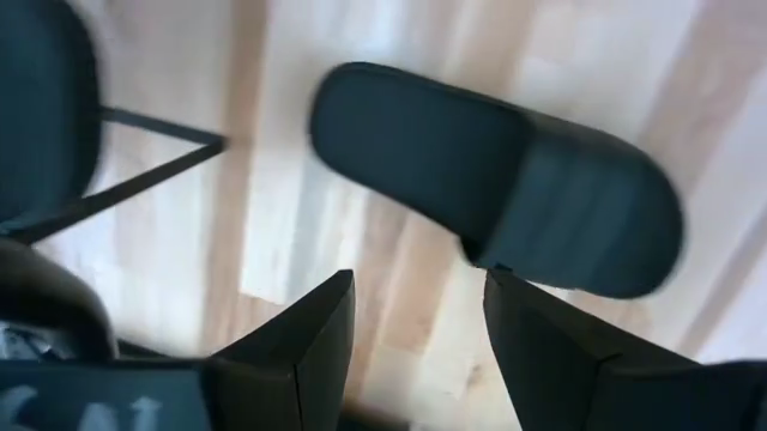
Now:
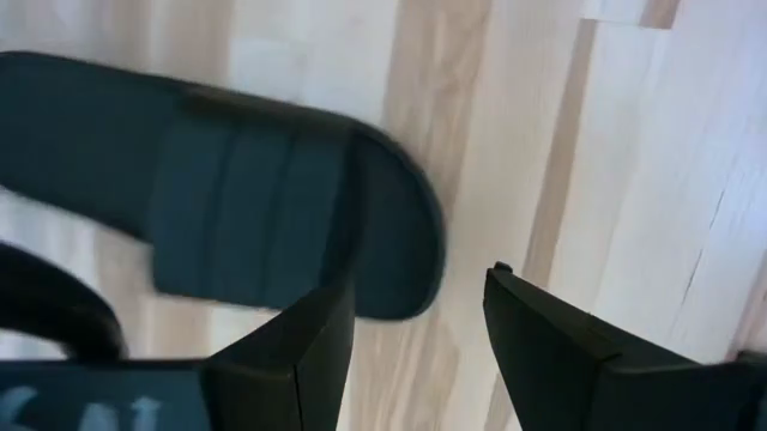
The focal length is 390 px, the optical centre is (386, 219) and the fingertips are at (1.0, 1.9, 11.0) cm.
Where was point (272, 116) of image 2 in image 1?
[589, 143]
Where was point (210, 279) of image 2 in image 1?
[530, 263]
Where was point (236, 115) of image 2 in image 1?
[573, 144]
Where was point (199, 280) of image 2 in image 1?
[521, 263]
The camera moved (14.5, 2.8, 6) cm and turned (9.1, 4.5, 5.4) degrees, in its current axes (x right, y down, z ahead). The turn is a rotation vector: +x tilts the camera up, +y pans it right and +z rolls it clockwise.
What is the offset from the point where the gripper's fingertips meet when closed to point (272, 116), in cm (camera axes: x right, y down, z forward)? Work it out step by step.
Same point in image 1: (589, 143)
Lens distortion: small
Corrected for the turn = (589, 143) rotated by (-9.1, -4.5, -5.4) degrees = (543, 191)
Disparity in x = 543 - 272 = 271 px
Pixels from centre = 543 - 386 = 157 px
Depth = (focal length · move right - pixels from centre · move ahead) / disparity = (390 · 14.5 - 157 · 6) / 271 = (5655 - 942) / 271 = 4713 / 271 = 17.4 cm
Right of the camera = (x - centre x) · depth / focal length = (272 - 386) · 17.4 / 390 = -5.1 cm
Down from the camera = (y - centre y) · depth / focal length = (116 - 219) · 17.4 / 390 = -4.6 cm
From the fingertips = (right, down, depth) - fingertips = (-5.1, -4.6, 17.4) - (1.0, 1.9, 11.0) = (-6.1, -6.5, 6.4) cm
Would closing now pinch that exact spot? no
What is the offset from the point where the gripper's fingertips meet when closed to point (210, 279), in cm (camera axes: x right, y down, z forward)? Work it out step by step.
Same point in image 1: (530, 263)
Lens distortion: small
Corrected for the turn = (530, 263) rotated by (-9.1, -4.5, -5.4) degrees = (506, 313)
Disparity in x = 506 - 210 = 296 px
Pixels from centre = 506 - 386 = 120 px
Depth = (focal length · move right - pixels from centre · move ahead) / disparity = (390 · 14.5 - 120 · 6) / 296 = (5655 - 720) / 296 = 4935 / 296 = 16.7 cm
Right of the camera = (x - centre x) · depth / focal length = (210 - 386) · 16.7 / 390 = -7.5 cm
Down from the camera = (y - centre y) · depth / focal length = (279 - 219) · 16.7 / 390 = 2.6 cm
From the fingertips = (right, down, depth) - fingertips = (-7.5, 2.6, 16.7) - (1.0, 1.9, 11.0) = (-8.5, 0.7, 5.7) cm
Would closing now pinch that exact spot? no
